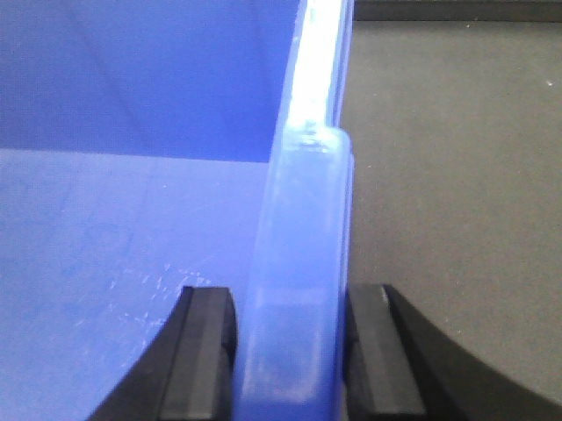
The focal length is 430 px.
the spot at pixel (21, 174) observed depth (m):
0.34
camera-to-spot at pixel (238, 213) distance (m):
0.31
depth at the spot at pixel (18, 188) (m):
0.33
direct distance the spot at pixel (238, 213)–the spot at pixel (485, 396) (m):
0.25
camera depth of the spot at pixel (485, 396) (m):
0.07
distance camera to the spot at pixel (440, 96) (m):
0.75
